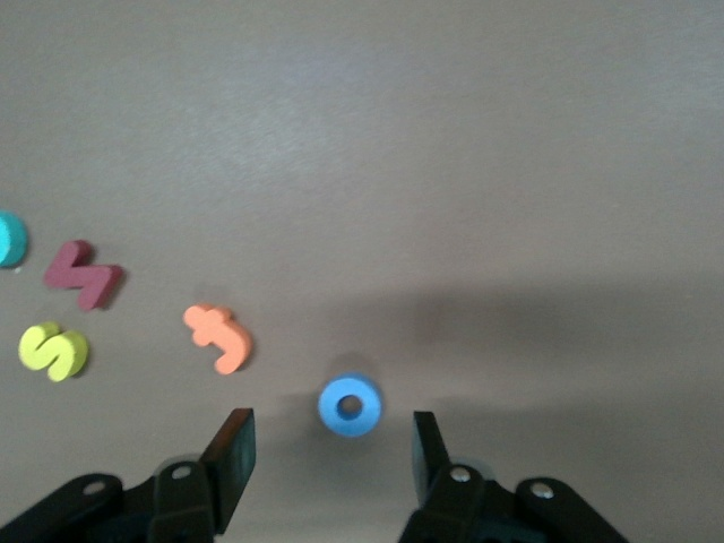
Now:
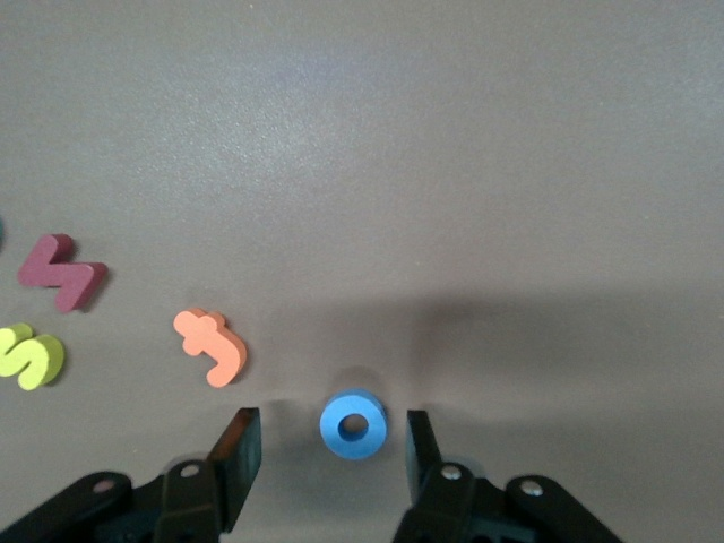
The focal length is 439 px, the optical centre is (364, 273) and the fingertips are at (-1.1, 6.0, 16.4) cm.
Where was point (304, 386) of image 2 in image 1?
[304, 371]
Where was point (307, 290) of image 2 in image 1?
[304, 283]
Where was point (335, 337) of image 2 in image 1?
[331, 326]
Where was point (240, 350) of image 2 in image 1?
[245, 340]
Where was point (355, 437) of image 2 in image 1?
[352, 416]
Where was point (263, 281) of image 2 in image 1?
[263, 276]
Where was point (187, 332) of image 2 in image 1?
[196, 325]
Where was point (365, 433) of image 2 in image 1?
[361, 412]
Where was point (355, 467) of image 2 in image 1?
[353, 444]
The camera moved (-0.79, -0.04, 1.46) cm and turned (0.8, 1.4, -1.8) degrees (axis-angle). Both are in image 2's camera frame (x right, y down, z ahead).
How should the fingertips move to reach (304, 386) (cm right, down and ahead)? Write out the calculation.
Same point in image 1: (304, 371)
Lens distortion: small, but there's too little parallax to triangulate reliably
Estimated depth ≈ 17.0 cm
Right of the camera = (x − centre x) × depth ÷ focal length = (304 − 364) × 17.0 ÷ 439 = -2.3 cm
Down from the camera = (y − centre y) × depth ÷ focal length = (386 − 273) × 17.0 ÷ 439 = 4.4 cm
Offset = (right, down, depth) − fingertips = (-2.3, 4.4, 17.0) − (-1.1, 6.0, 16.4) = (-1.2, -1.6, 0.6) cm
Is that point where the fingertips would close? maybe
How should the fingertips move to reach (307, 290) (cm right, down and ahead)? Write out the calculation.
Same point in image 1: (304, 283)
Lens distortion: small
Without the rotation = (304, 283) rotated by (-0.8, -1.4, 1.8) degrees = (293, 287)
Disparity in x = 293 − 307 = -14 px
Pixels from centre = 293 − 364 = -71 px
Depth = (focal length × move right − pixels from centre × move ahead) ÷ disparity = (439 × (-0.79) − (-71) × 1.46) ÷ (-14) = (-346.81 − (-103.66)) ÷ (-14) = -243.15 ÷ (-14) = 17.4 cm
Right of the camera = (x − centre x) × depth ÷ focal length = (307 − 364) × 17.4 ÷ 439 = -2.3 cm
Down from the camera = (y − centre y) × depth ÷ focal length = (290 − 273) × 17.4 ÷ 439 = 0.7 cm
Offset = (right, down, depth) − fingertips = (-2.3, 0.7, 17.4) − (-1.1, 6.0, 16.4) = (-1.2, -5.3, 1.0) cm
Is that point where the fingertips would close? no
